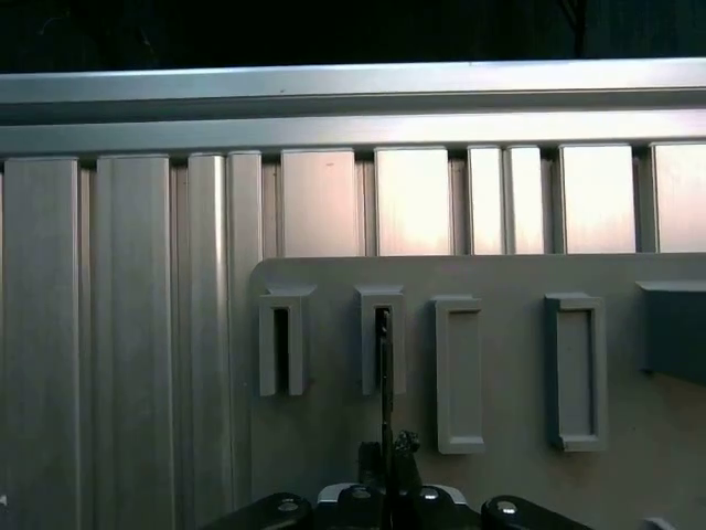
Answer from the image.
- Need depth of the spot at (x=333, y=389) from the camera. A rough figure will do. Say it as you would aloud.
- One hundred seventy-five millimetres.
- I'd like the distance from the camera to the spot at (x=139, y=256). A rough figure will do. Say it as you would aloud.
- One hundred eighty-one millimetres.
- dist the spot at (x=684, y=357) to the spot at (x=594, y=367)? A rough figure will do. Say it as you would aloud.
- Thirty millimetres.
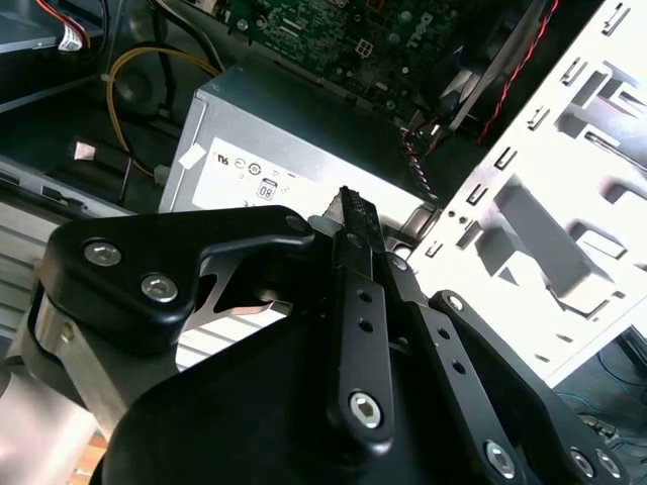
- Need depth of the spot at (x=630, y=442) from the camera. A rough figure will do. Say it as you would aloud.
- One thousand nine hundred seventy-one millimetres.
- I'd like the distance from the camera to the spot at (x=467, y=203). A rough figure will do. Say it as you would aloud.
- Two hundred five millimetres.
- dist the spot at (x=630, y=442) to the spot at (x=398, y=149)? A rough figure will do. Say it as you would aloud.
- Two thousand four hundred eighty-seven millimetres.
